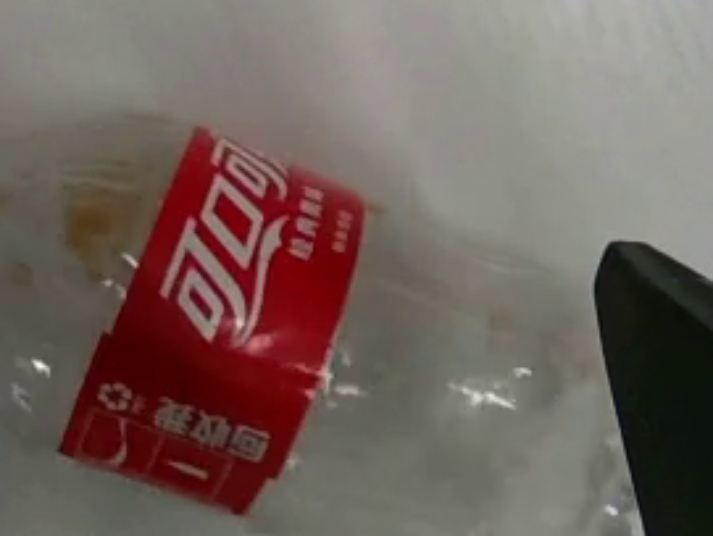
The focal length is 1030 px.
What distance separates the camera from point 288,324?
0.163 meters

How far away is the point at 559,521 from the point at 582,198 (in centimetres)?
7.3

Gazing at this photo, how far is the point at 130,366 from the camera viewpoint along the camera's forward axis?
0.524 feet

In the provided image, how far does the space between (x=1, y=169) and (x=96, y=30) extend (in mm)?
34

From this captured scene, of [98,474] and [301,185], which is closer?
[301,185]

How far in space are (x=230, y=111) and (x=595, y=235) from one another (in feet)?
0.260

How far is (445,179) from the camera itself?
0.686 feet

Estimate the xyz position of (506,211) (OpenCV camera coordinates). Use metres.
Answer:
(0.031, -0.012, 0.212)

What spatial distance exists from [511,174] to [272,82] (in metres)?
0.052

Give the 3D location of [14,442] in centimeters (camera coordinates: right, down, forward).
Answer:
(-7.1, 3.6, 21.7)

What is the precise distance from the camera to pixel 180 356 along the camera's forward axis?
0.159 m

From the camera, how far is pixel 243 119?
0.202m

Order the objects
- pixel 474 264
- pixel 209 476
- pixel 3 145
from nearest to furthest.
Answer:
1. pixel 209 476
2. pixel 3 145
3. pixel 474 264

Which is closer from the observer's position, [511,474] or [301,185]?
[301,185]

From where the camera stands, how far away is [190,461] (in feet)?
0.553

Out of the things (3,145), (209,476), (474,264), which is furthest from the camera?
(474,264)

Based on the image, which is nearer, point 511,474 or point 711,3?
point 711,3

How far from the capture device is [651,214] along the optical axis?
215 mm

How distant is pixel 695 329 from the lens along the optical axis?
113 mm

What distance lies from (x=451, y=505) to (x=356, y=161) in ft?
0.261

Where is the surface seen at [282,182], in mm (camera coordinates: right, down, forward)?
(-13, -15, 177)

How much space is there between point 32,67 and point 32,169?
0.026m

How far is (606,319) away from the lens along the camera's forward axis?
0.151 m
